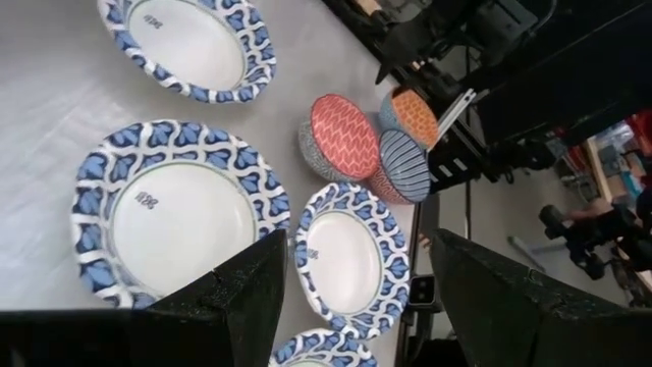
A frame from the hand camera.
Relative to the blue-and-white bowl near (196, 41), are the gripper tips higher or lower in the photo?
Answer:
Lower
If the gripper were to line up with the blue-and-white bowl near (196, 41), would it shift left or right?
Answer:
Left
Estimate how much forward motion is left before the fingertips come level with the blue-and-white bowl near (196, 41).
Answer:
32.9 centimeters
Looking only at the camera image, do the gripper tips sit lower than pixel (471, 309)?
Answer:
No
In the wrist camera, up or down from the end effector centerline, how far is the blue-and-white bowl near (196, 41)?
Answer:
Up by 8.6 centimeters
